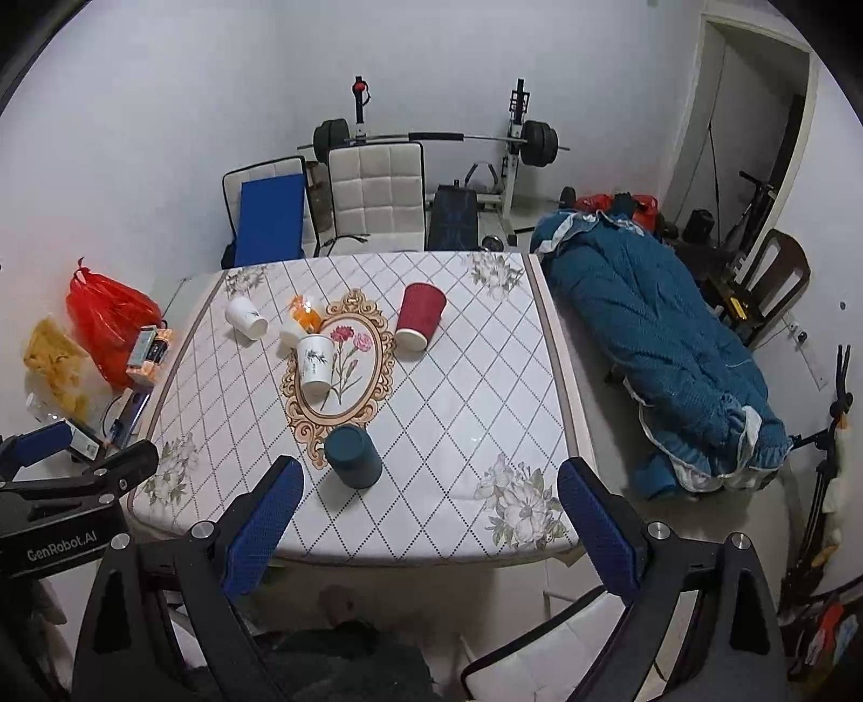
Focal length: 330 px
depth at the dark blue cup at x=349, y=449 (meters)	0.407
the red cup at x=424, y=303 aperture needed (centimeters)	7.4
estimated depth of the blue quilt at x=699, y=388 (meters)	0.852
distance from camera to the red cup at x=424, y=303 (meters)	0.607
